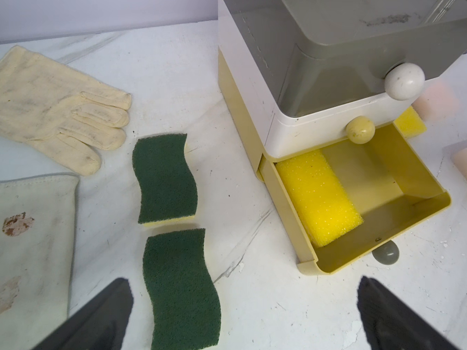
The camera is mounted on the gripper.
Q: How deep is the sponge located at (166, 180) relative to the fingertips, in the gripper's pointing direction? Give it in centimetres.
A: Roughly 19.4 centimetres
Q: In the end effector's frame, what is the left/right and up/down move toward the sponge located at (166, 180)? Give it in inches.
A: Left: 4.1 inches, down: 2.8 inches
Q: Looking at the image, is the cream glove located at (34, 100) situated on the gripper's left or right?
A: Left
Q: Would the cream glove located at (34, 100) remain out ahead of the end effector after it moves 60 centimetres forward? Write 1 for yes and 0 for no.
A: 0
